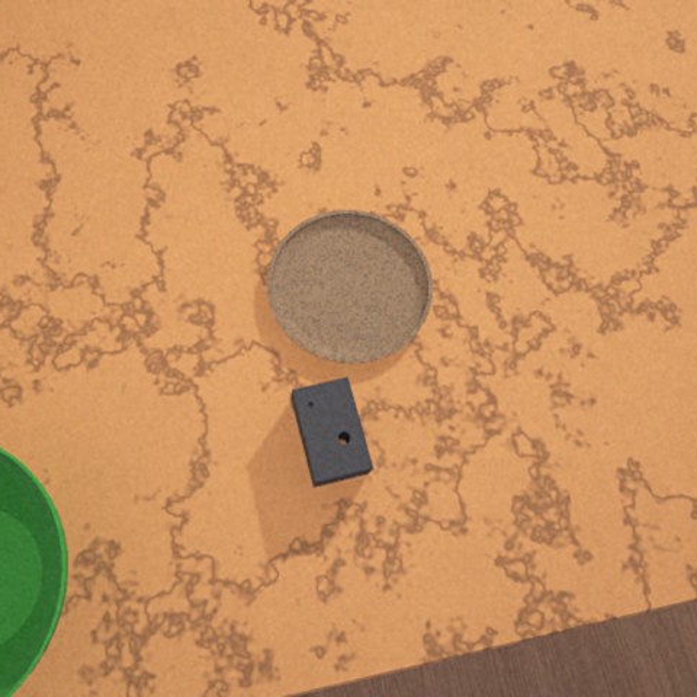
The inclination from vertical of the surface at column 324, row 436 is 90°.
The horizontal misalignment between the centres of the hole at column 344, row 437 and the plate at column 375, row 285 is 128 mm.
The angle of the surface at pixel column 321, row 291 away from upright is 90°.
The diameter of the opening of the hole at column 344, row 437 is 9 mm.
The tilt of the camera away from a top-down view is 19°.
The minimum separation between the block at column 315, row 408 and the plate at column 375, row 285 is 17 mm.
